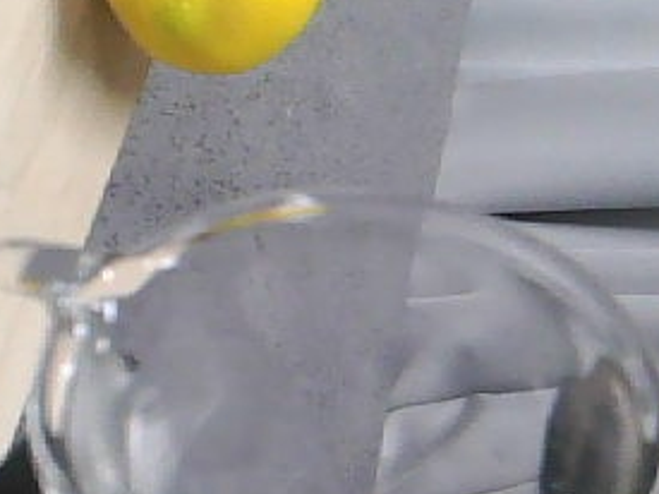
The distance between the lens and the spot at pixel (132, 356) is 10.9 cm.
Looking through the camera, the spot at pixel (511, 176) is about 68.5 cm away.
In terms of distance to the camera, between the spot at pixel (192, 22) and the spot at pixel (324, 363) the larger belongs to the spot at pixel (192, 22).
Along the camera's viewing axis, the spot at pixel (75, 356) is 10.5 cm out.
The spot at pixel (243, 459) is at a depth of 12.0 cm.
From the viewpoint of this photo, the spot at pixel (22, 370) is 33.0 cm away.
